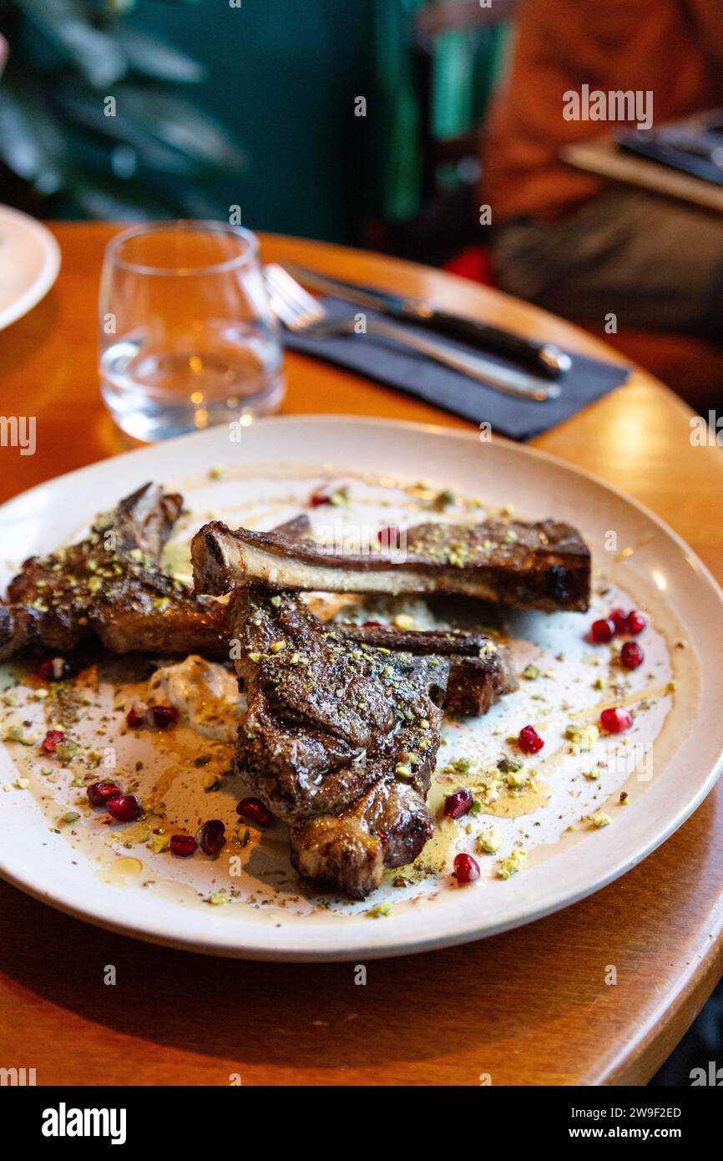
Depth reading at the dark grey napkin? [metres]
That's 0.764 m.
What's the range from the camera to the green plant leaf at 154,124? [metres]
Its depth is about 1.181 m.
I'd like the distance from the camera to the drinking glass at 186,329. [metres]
About 0.736 m from the camera.
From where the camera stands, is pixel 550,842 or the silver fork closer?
Pretty sure it's pixel 550,842.
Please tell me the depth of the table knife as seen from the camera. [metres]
I'd say 0.799 m.
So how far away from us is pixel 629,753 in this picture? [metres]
Somewhere near 0.560 m.
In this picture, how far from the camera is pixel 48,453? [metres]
Maybe 0.717 m.
